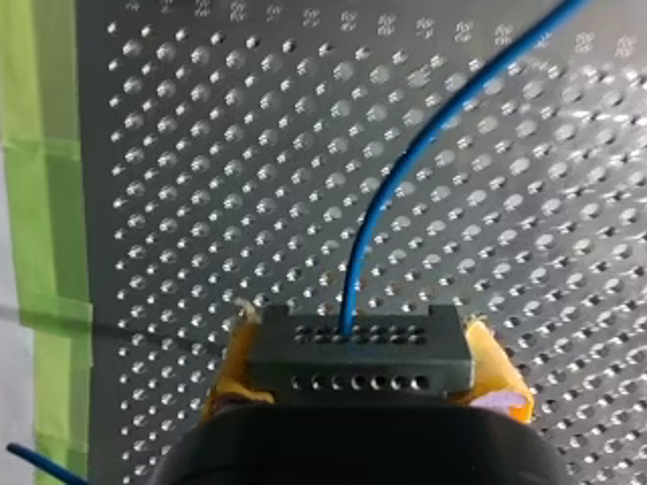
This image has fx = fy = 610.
Q: How much distance separates the camera from the point at x=280, y=318? Roughly is fine. Tell me briefly.
A: Estimated at 13 centimeters.
Q: farther from camera: the connector @ x=362, y=358 than the point at x=538, y=241? (Y/N)
A: N.
Q: At what distance from the camera does the point at x=318, y=100 appear? Roughly is fine. Tell me briefly.
A: Close to 34 centimeters.
